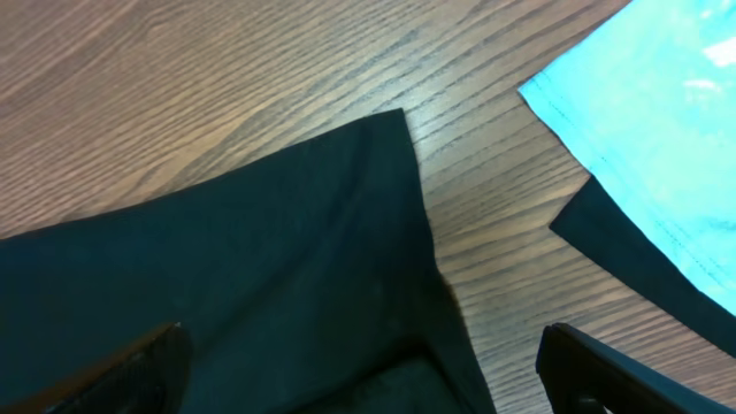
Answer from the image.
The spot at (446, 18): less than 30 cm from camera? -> yes
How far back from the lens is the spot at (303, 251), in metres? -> 0.238
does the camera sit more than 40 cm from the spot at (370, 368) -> no
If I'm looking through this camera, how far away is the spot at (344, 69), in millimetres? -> 225
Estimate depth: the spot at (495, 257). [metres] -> 0.219
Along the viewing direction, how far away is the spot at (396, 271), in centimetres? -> 22.9
